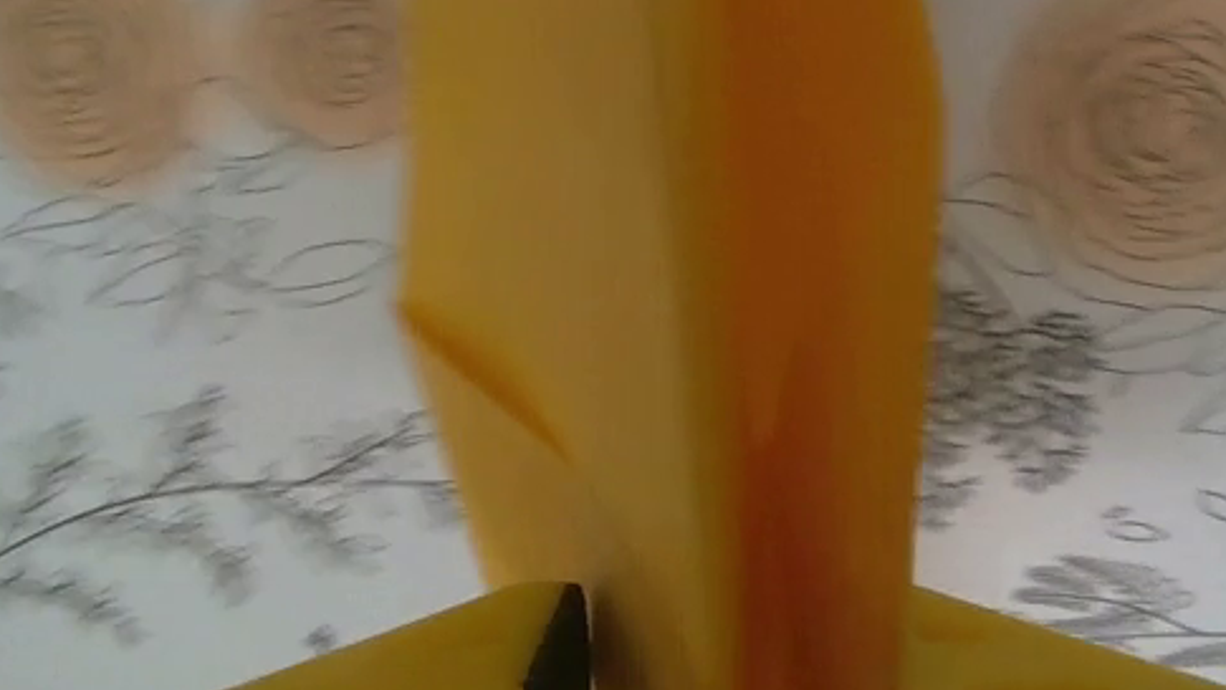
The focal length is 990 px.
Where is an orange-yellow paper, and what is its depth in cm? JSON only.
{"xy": [676, 97], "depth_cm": 11.8}
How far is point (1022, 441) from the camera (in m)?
0.12
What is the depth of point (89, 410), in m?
0.15
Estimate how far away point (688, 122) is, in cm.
11.7
